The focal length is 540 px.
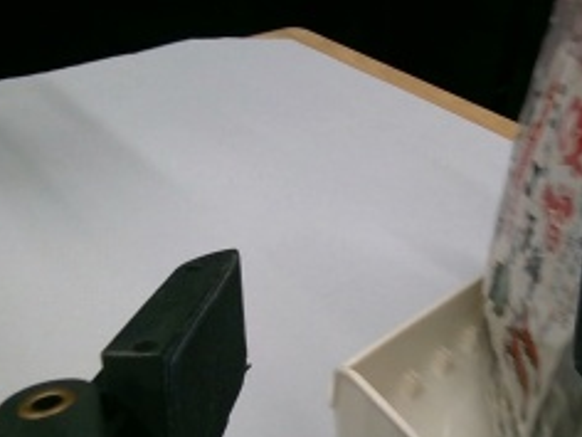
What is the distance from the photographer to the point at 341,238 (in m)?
0.39

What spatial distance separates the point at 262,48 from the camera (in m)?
0.70

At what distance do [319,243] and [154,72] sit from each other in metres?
0.35

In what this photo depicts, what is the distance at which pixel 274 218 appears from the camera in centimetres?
41.4

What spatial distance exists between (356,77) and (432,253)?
1.033 feet

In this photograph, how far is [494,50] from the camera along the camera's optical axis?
5.242 feet

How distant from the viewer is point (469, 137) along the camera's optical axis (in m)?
0.51

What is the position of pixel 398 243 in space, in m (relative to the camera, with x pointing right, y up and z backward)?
(0.079, -0.018, -0.386)

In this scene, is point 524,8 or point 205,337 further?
point 524,8

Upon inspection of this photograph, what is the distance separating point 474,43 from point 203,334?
5.722ft

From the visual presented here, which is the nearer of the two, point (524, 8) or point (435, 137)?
point (435, 137)

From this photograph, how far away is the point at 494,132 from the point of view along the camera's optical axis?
529 millimetres

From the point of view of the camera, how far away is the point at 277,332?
1.058ft

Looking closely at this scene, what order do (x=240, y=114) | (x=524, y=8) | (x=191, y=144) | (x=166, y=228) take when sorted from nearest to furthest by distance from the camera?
(x=166, y=228) < (x=191, y=144) < (x=240, y=114) < (x=524, y=8)

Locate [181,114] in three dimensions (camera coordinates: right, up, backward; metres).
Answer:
(-0.105, 0.101, -0.552)

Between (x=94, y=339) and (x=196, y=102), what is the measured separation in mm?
314

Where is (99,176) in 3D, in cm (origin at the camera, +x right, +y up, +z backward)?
(-15.3, 3.3, -46.4)

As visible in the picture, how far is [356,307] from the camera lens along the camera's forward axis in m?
0.34

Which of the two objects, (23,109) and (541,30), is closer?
(23,109)

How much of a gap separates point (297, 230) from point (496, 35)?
1434mm

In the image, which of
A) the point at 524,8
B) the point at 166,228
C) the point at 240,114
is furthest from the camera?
the point at 524,8

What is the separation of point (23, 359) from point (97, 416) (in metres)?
0.29

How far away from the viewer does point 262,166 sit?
0.47 metres
